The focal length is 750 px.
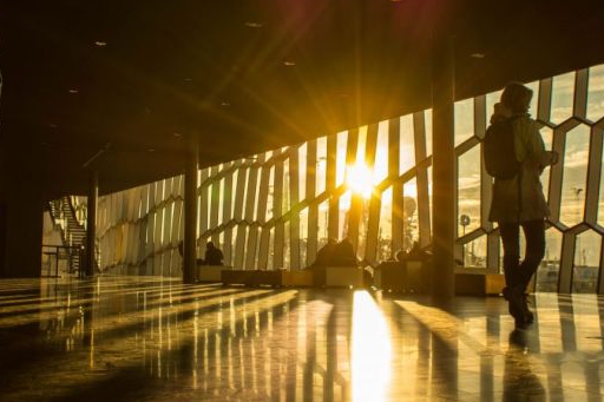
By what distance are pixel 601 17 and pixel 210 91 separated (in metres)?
8.01

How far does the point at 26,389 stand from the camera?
7.52 ft

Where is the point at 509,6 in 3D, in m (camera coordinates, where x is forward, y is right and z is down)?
(10.19, 2.87, -2.69)

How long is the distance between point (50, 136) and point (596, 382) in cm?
2014

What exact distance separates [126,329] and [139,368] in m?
1.85

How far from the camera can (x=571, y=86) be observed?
14.2m

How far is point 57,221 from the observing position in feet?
147

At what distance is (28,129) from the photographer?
19811 mm

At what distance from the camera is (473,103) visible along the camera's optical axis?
16.2 m

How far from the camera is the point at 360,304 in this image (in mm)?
7896

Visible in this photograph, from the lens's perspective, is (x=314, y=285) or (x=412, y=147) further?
(x=412, y=147)

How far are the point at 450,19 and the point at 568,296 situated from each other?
4353 mm

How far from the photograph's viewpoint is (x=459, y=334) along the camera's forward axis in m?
4.37

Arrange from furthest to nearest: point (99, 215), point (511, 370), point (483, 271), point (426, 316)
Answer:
point (99, 215)
point (483, 271)
point (426, 316)
point (511, 370)

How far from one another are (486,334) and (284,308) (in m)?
2.98

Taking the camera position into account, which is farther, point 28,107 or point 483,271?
point 28,107

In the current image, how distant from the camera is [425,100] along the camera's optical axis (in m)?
16.2

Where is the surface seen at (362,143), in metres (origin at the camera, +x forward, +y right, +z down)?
(19.75, 1.62, -1.53)

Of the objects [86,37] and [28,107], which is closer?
[86,37]

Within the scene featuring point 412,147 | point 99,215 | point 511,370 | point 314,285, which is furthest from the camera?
point 99,215

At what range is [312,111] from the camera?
17600mm

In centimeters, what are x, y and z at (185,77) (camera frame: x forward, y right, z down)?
(1445, -223, -239)

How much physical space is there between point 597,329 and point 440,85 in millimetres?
7457
